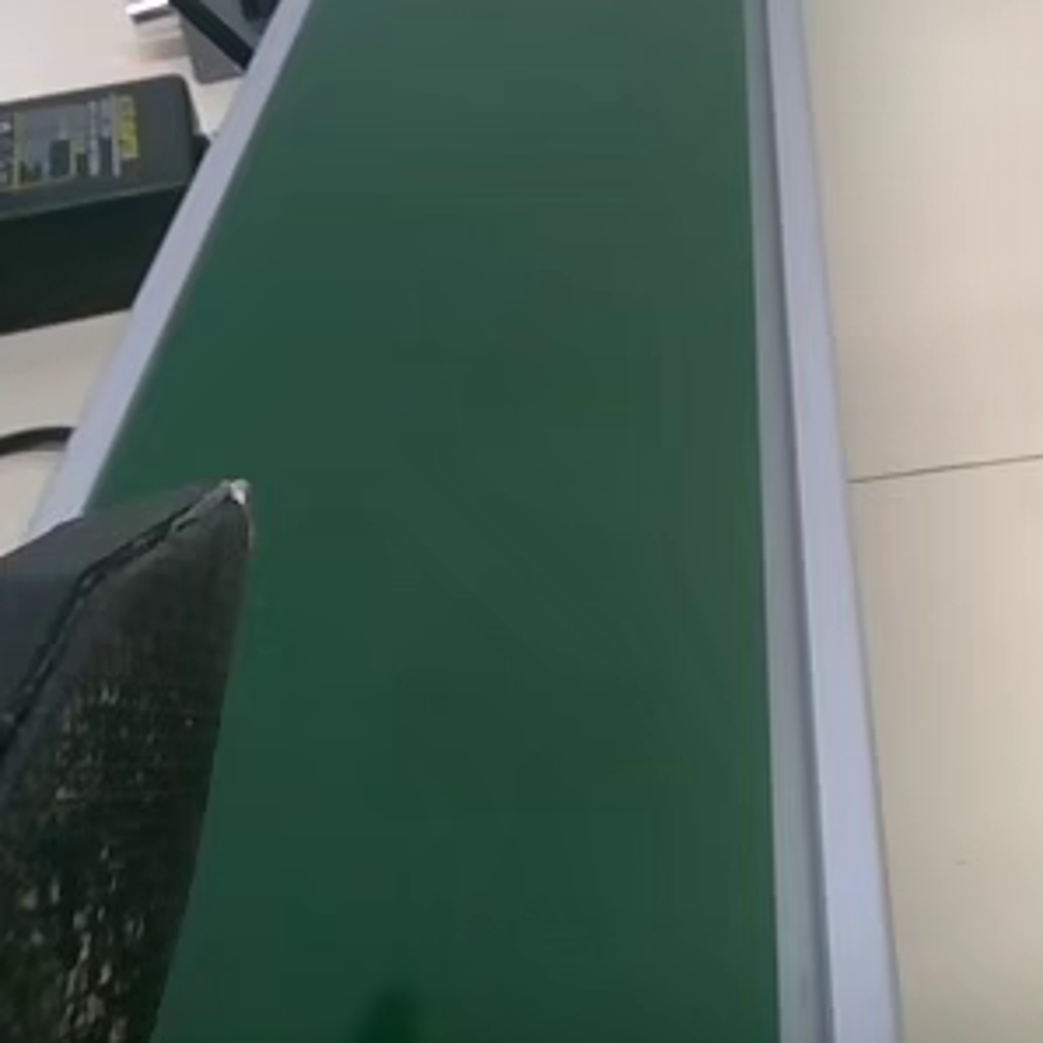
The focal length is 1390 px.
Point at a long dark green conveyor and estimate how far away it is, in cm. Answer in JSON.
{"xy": [470, 995], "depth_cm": 12.2}
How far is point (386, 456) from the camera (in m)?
0.17
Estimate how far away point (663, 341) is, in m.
0.19
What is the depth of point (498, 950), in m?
0.12
